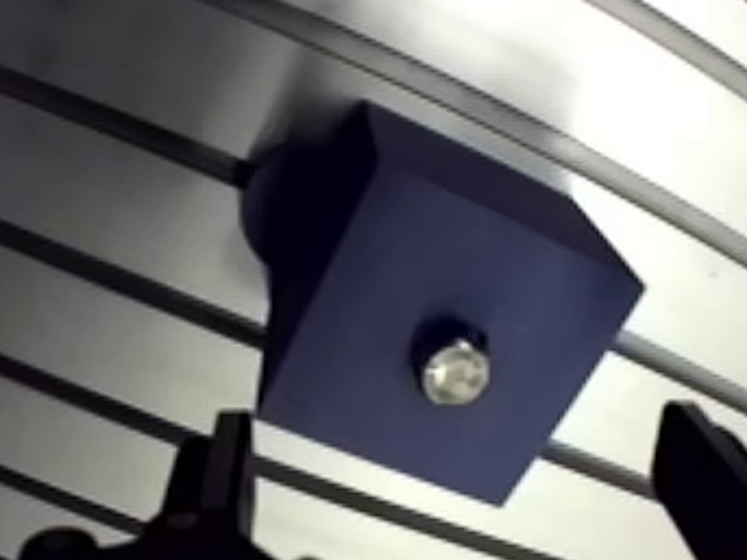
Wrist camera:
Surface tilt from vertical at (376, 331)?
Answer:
Approximately 88 degrees
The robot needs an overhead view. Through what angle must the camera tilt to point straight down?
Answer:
Approximately 24 degrees
